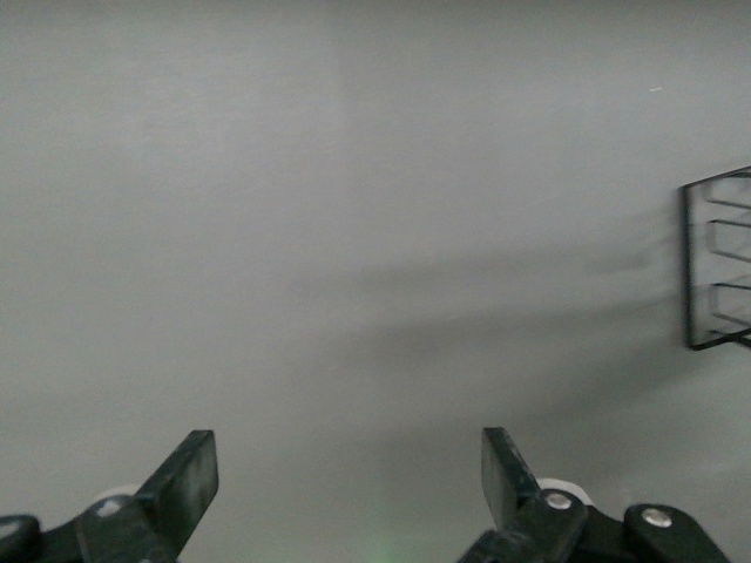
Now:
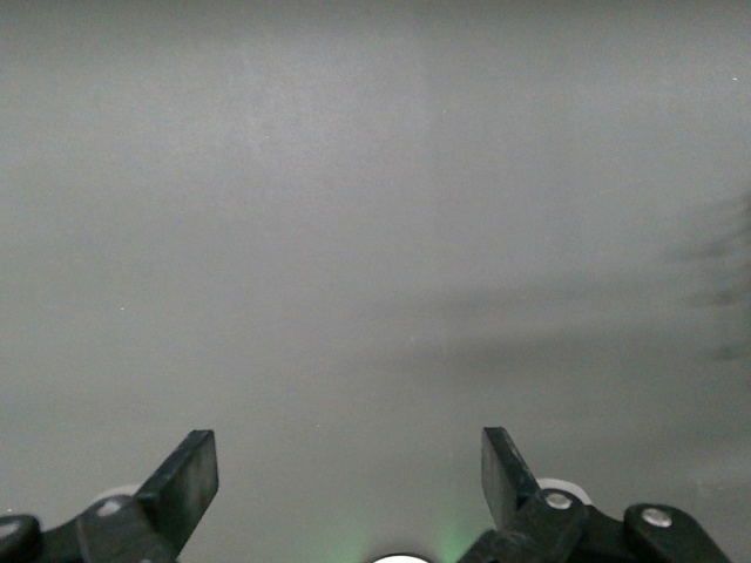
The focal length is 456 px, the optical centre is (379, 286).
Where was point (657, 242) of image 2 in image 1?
[584, 254]
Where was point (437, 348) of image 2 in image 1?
[360, 376]
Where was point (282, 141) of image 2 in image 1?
[168, 143]
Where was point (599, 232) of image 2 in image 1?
[527, 246]
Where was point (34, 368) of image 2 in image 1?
out of view
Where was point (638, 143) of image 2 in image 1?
[566, 152]
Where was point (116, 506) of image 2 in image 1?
on the gripper
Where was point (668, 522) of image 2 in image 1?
on the gripper
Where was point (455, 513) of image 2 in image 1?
[386, 547]
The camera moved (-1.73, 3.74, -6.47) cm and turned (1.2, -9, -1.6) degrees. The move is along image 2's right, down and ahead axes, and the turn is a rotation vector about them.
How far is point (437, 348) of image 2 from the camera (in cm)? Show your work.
Match in image 1: (360, 376)
Lens distortion: small
Corrected for the turn = (360, 376) rotated by (-1.2, 9, 1.6) degrees = (429, 387)
Shift in y = 387 - 348 = 39 px
Pixels from centre = 387 - 286 = 101 px
Depth = (focal length * move down - pixels from centre * move ahead) / shift = (456 * 3.74 - 101 * (-6.47)) / 39 = (1705.44 - (-653.47)) / 39 = 2358.91 / 39 = 60.5 cm
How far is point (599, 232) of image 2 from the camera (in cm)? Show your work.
Match in image 1: (527, 246)
Lens distortion: small
Corrected for the turn = (527, 246) rotated by (-1.2, 9, 1.6) degrees = (612, 259)
Shift in y = 259 - 232 = 27 px
Pixels from centre = 259 - 286 = -27 px
Depth = (focal length * move down - pixels from centre * move ahead) / shift = (456 * 3.74 - (-27) * (-6.47)) / 27 = (1705.44 - 174.69) / 27 = 1530.75 / 27 = 56.7 cm
